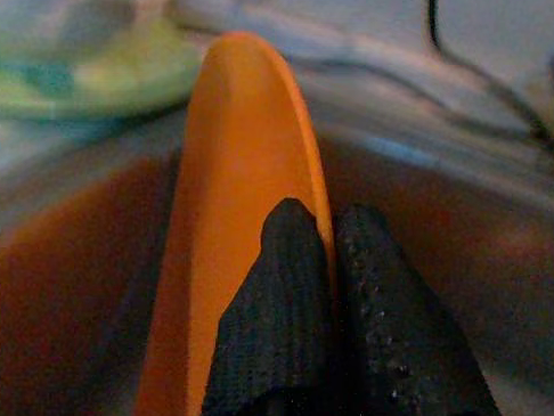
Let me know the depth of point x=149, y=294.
~26.1 centimetres

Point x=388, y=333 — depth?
~6.3 centimetres

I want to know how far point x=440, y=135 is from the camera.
~32.9 centimetres

